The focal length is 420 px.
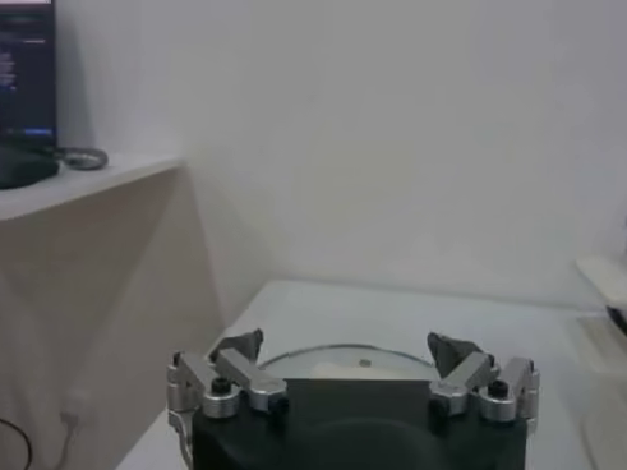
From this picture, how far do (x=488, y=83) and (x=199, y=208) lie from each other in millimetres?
511

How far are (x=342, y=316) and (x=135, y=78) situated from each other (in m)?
0.521

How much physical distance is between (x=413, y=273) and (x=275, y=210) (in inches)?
10.04

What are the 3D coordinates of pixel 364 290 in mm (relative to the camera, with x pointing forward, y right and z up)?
(691, 85, -92)

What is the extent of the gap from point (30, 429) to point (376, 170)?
3.744 ft

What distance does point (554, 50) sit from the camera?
539 mm

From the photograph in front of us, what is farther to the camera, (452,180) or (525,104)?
(452,180)

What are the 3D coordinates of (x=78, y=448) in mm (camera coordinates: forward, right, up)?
(1092, -603, -549)

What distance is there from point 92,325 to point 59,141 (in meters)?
0.394

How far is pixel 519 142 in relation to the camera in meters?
0.584

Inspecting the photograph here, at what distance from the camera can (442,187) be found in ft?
2.073

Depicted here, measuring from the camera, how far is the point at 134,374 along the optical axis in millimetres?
945

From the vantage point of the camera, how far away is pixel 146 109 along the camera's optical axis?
2.391ft

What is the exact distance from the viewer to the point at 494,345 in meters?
0.536

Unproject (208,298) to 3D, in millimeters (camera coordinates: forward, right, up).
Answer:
(820, -201, -122)

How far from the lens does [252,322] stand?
60.4 centimetres

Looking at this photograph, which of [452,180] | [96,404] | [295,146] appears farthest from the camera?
[96,404]

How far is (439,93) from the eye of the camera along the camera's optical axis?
594mm

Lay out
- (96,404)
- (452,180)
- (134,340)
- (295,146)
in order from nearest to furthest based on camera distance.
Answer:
(452,180)
(295,146)
(134,340)
(96,404)

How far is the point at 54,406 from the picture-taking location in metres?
1.061

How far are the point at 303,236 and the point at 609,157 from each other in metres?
0.469

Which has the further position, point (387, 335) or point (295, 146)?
point (295, 146)

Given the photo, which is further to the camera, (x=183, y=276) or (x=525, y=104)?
(x=183, y=276)
